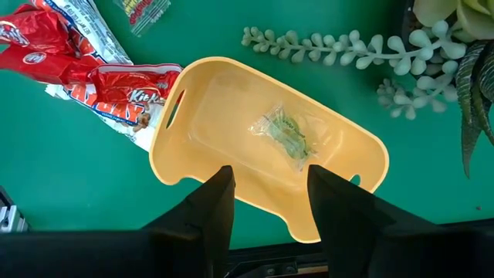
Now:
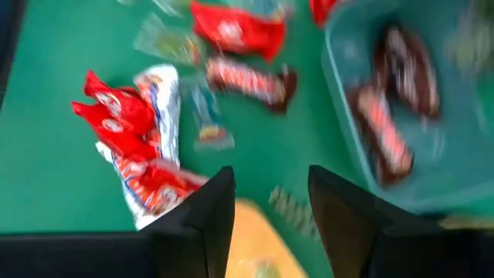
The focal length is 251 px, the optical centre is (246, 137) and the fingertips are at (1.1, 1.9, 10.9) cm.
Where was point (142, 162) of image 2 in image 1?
[87, 78]
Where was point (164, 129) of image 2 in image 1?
[85, 30]
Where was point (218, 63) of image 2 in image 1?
out of view
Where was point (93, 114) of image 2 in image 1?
[9, 59]
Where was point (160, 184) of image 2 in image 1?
[124, 92]
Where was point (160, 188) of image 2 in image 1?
[128, 97]
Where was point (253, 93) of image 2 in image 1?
out of view
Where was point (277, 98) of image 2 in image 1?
out of view
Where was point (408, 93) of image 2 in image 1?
out of view
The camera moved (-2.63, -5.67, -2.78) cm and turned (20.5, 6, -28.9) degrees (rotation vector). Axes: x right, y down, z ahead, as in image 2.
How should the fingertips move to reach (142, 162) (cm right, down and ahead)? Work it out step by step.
In image 1: (87, 78)
Lens distortion: small
Corrected for the turn = (87, 78) rotated by (-20.5, -6, 28.9) degrees = (89, 89)
Shift in y = 89 - 162 = -73 px
Pixels from centre = 89 - 137 = -48 px
Depth = (focal length · move down - pixels from centre · move ahead) / shift = (251 · (-5.67) - (-48) · (-2.78)) / (-73) = (-1423.17 - 133.44) / (-73) = -1556.61 / (-73) = 21.3 cm
Right of the camera = (x - centre x) · depth / focal length = (142 - 246) · 21.3 / 251 = -8.8 cm
Down from the camera = (y - centre y) · depth / focal length = (162 - 137) · 21.3 / 251 = 2.1 cm
Offset = (right, down, depth) - fingertips = (-8.8, 2.1, 21.3) - (1.1, 1.9, 10.9) = (-9.9, 0.2, 10.4) cm
Between the fingers? no
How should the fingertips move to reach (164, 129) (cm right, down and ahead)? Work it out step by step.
In image 1: (85, 30)
Lens distortion: small
Corrected for the turn = (85, 30) rotated by (-20.5, -6, 28.9) degrees = (118, 55)
Shift in y = 55 - 129 = -74 px
Pixels from centre = 55 - 137 = -82 px
Depth = (focal length · move down - pixels from centre · move ahead) / shift = (251 · (-5.67) - (-82) · (-2.78)) / (-74) = (-1423.17 - 227.96) / (-74) = -1651.13 / (-74) = 22.3 cm
Right of the camera = (x - centre x) · depth / focal length = (164 - 246) · 22.3 / 251 = -7.3 cm
Down from the camera = (y - centre y) · depth / focal length = (129 - 137) · 22.3 / 251 = -0.7 cm
Offset = (right, down, depth) - fingertips = (-7.3, -0.7, 22.3) - (1.1, 1.9, 10.9) = (-8.4, -2.6, 11.4) cm
Between the fingers? no
